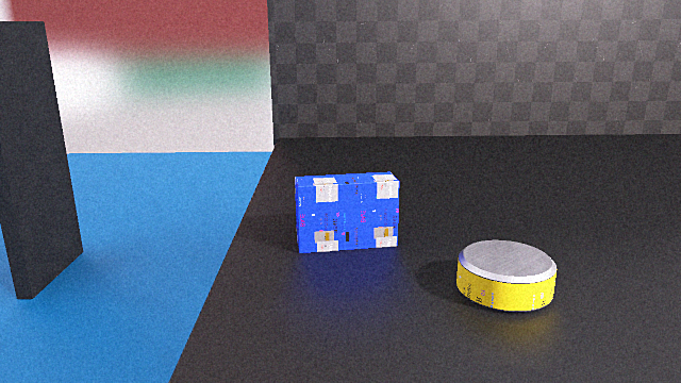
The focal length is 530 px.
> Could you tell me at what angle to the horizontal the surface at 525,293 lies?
90°
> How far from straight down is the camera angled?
72°
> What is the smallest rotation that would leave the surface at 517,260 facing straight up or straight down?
0°
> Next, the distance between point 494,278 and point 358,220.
171 millimeters
